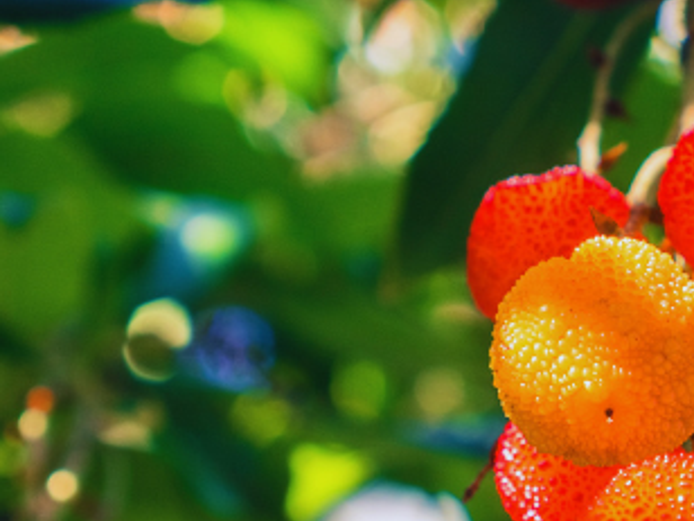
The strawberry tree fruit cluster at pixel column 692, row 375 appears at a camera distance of 13.6 centimeters.
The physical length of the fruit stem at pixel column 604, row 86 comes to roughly 1.6 centimeters.
